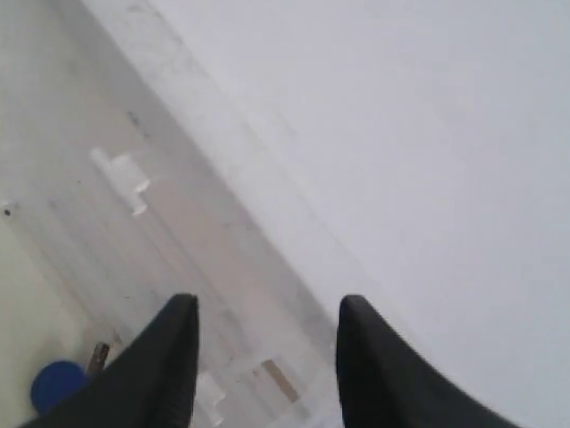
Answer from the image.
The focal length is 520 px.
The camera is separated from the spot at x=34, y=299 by 0.324 m.
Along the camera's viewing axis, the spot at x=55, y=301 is 0.328 m out.
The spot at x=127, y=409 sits 0.072 m from the camera.
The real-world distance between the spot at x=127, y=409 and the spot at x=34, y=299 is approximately 0.287 m.
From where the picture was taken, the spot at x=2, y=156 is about 0.291 m away.
